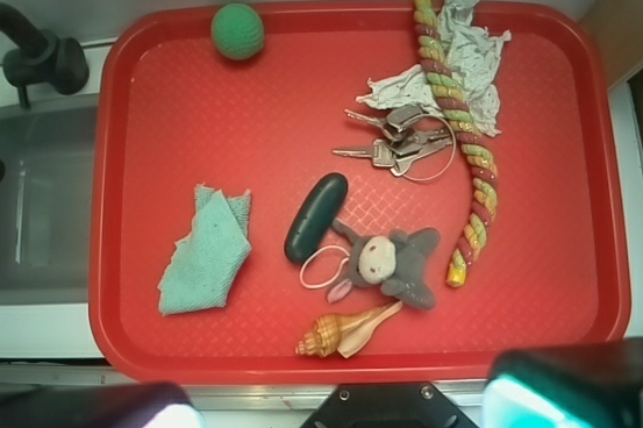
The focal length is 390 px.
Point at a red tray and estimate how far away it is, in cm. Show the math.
Pixel: (190, 118)
Edge pixels: (94, 198), (617, 185)
Size in the image = sqrt((617 - 94)^2 + (198 - 185)^2) = 523 px
Actual size ≈ 42.7 cm
Distance = focal length * actual size / size in the image = 390 * 42.7 / 523 = 31.8 cm
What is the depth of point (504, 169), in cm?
31.6
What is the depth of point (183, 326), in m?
0.303
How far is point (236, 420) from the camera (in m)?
0.303
